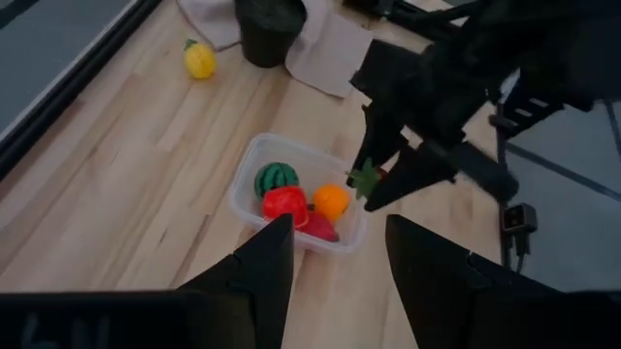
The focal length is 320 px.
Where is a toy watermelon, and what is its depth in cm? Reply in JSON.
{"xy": [277, 179], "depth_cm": 41.7}
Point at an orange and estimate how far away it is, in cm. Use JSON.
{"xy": [332, 200], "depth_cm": 44.0}
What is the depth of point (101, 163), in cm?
42.3
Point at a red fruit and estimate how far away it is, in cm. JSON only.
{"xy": [283, 205], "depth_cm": 38.0}
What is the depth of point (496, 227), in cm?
57.0
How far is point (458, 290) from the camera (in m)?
0.063
